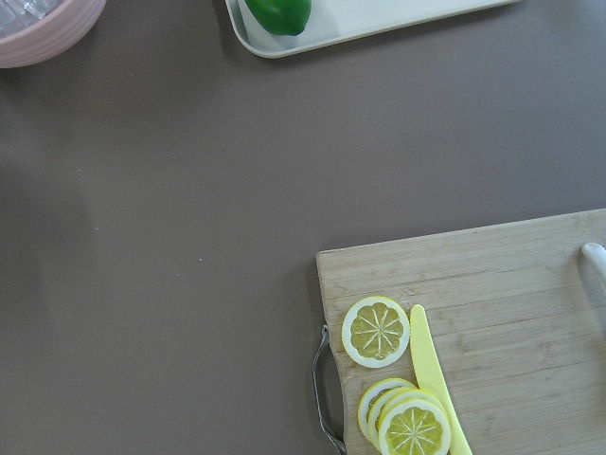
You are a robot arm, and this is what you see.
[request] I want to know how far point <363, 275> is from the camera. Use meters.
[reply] 0.379 meters
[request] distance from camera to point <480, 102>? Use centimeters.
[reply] 41.7 centimeters
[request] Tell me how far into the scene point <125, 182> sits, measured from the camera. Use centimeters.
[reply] 37.9 centimeters
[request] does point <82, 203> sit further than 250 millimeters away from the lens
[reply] yes
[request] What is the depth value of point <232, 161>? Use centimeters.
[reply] 39.0 centimeters
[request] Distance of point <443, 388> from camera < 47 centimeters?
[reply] yes
